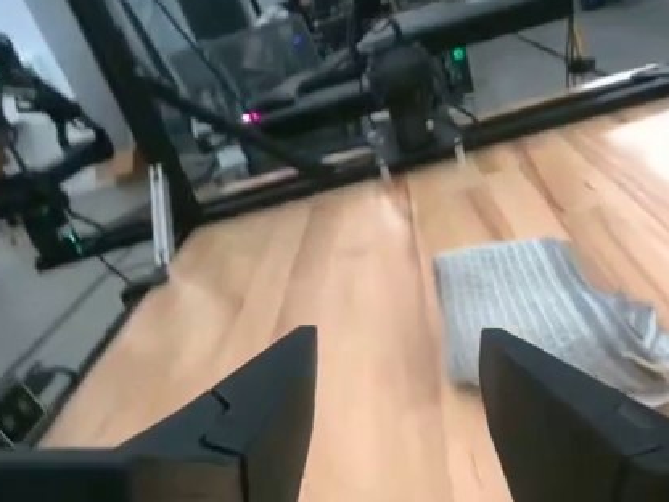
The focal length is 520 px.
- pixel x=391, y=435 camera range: 31.5 cm
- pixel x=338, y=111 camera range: 107.5 cm
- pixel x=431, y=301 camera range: 43.4 cm
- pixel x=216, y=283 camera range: 62.5 cm
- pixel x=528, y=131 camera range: 72.8 cm
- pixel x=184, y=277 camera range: 67.7 cm
